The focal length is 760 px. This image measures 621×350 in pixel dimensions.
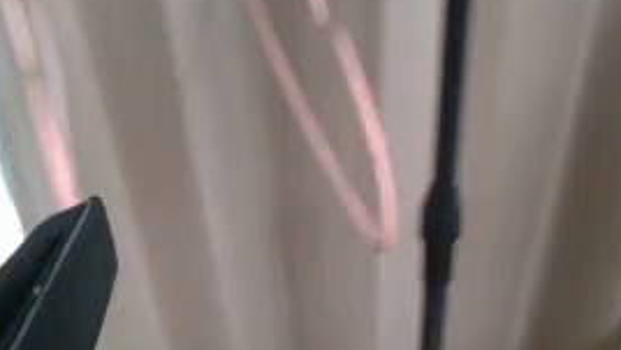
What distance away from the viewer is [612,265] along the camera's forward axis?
3.504 feet

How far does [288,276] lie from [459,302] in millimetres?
280

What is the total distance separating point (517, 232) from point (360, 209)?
24.2 centimetres

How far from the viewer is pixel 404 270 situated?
917mm

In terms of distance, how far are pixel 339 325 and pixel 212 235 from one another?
0.272 meters

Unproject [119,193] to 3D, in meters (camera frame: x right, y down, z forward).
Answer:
(-0.190, 0.020, 0.773)

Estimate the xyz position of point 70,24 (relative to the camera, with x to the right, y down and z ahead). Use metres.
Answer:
(-0.199, -0.124, 0.660)

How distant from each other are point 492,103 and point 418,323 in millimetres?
310

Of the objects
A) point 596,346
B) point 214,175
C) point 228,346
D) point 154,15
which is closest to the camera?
point 154,15

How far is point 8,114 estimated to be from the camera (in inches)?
25.70

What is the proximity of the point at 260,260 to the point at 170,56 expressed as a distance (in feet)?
0.930

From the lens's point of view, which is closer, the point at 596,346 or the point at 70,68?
the point at 70,68

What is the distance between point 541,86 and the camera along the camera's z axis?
0.843 meters

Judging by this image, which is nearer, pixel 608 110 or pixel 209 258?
pixel 209 258

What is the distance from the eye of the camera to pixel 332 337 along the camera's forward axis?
38.87 inches

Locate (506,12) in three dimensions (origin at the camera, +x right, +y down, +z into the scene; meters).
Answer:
(0.204, -0.167, 0.802)

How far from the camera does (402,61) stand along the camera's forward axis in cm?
74.3

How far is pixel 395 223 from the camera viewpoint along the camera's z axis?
2.827 ft

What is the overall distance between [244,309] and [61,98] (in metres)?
0.317

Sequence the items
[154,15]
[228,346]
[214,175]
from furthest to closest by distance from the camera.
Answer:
[228,346]
[214,175]
[154,15]

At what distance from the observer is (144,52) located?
0.673m

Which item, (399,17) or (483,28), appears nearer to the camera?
(399,17)

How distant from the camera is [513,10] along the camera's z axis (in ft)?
2.619
